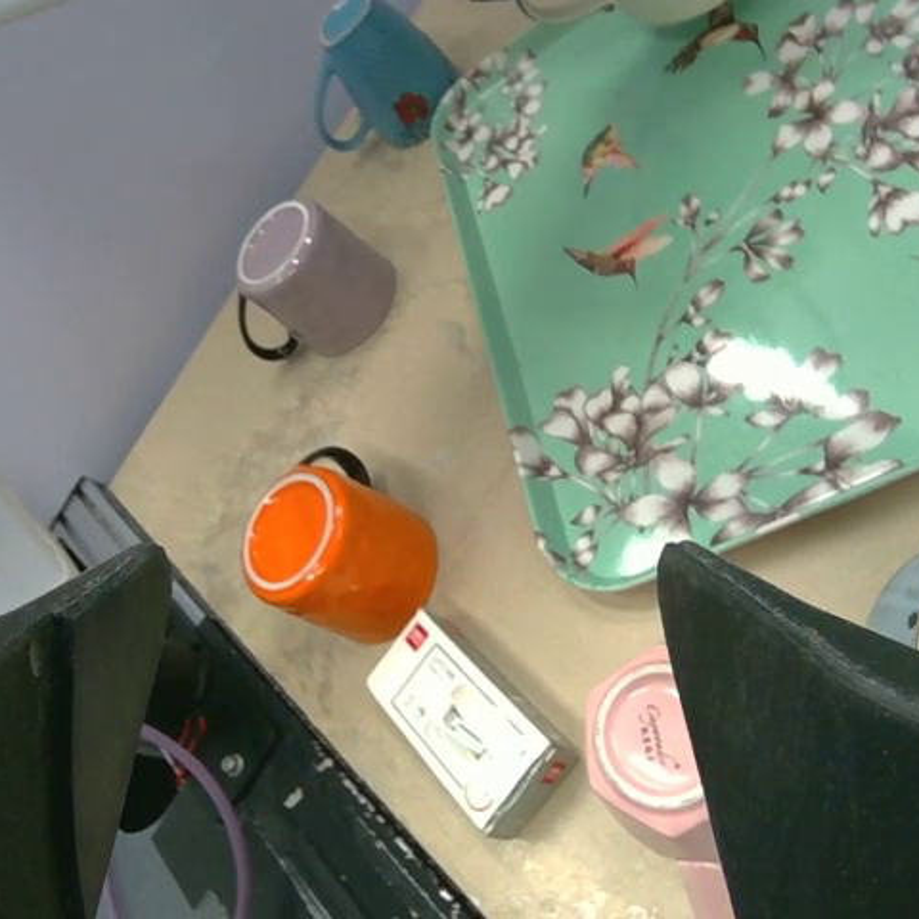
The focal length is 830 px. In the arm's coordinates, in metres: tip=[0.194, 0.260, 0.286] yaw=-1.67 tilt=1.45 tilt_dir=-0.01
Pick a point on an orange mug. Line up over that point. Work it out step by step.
Orange mug: at (341, 550)
Going straight down, the gripper lands at: (808, 780)
Gap right in the image ~ -0.190 m
Gap up in the image ~ 0.126 m
Image right, in the arm's axes = (cos(yaw), sin(yaw)) = (cos(-1.67), sin(-1.67)) = (-0.099, -0.995)
Image up, in the arm's axes = (-sin(yaw), cos(yaw)) = (0.995, -0.099)
Move = gap right * image right + gap up * image up = -0.190 * (-0.099, -0.995) + 0.126 * (0.995, -0.099) = (0.144, 0.177) m
New position = tip + move = (0.194, 0.260) + (0.144, 0.177) = (0.338, 0.437) m
Distance to move = sqrt(0.144**2 + 0.177**2) = 0.228 m
Lined up to begin with (within 0.02 m)? 0.228 >= 0.02, so no
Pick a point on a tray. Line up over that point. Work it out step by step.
Tray: at (724, 200)
Going straight down, the gripper lands at: (808, 780)
Gap right in the image ~ 0.027 m (as if seen from straight overhead; perspective puts the point's pixel left of the landing spot)
Gap up in the image ~ 0.311 m
Image right, in the arm's axes = (cos(yaw), sin(yaw)) = (cos(-1.67), sin(-1.67)) = (-0.099, -0.995)
Image up, in the arm's axes = (-sin(yaw), cos(yaw)) = (0.995, -0.099)
Move = gap right * image right + gap up * image up = 0.027 * (-0.099, -0.995) + 0.311 * (0.995, -0.099) = (0.307, -0.058) m
New position = tip + move = (0.194, 0.260) + (0.307, -0.058) = (0.501, 0.202) m
Distance to move = sqrt(0.307**2 + (-0.058)**2) = 0.312 m
Lined up to begin with (within 0.02 m)? 0.312 >= 0.02, so no
